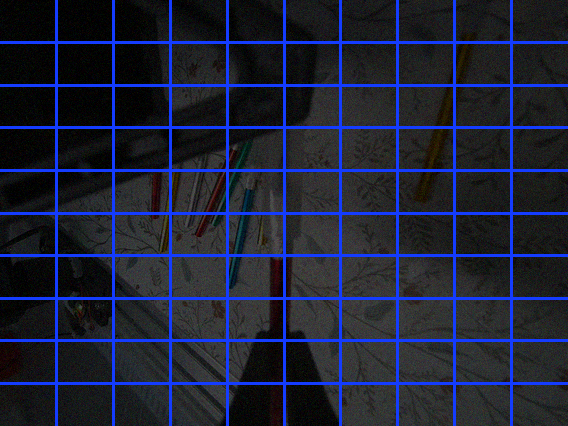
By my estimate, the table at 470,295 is 0.15 m from the camera.
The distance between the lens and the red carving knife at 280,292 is 0.08 m.
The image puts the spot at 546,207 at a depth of 0.13 m.
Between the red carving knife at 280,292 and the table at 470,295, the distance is 0.14 m.
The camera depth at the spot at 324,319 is 0.19 m.
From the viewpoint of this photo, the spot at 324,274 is 0.19 m away.
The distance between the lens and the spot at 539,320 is 0.14 m.
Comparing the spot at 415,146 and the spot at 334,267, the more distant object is the spot at 334,267.
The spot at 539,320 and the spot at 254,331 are 0.20 m apart.
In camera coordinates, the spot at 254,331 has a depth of 0.23 m.
